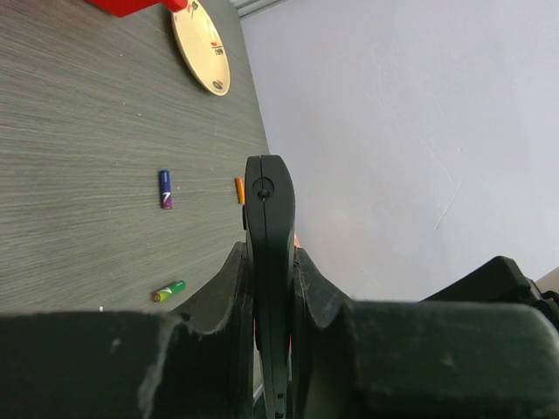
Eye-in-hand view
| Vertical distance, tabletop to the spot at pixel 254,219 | 19.6 centimeters |
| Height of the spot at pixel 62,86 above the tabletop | 0.0 centimeters |
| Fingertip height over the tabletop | 17.8 centimeters |
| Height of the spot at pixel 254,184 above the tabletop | 19.7 centimeters |
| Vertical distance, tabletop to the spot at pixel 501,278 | 27.9 centimeters |
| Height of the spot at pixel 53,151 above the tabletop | 0.0 centimeters |
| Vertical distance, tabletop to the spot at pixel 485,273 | 27.3 centimeters |
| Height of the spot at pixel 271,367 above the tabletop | 18.2 centimeters |
